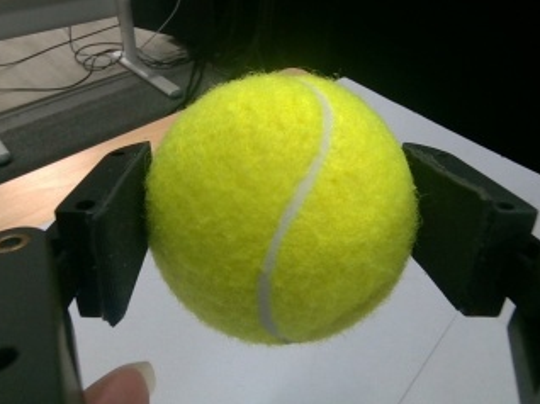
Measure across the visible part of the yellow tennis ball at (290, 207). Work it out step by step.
Actual size ≈ 6.8 cm
Opposite edges: (146, 217), (414, 199)
Apparent size = √((414 - 146)² + (217 - 199)²) = 269 px
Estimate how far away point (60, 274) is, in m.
0.07
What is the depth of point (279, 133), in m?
0.08
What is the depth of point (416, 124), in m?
0.52
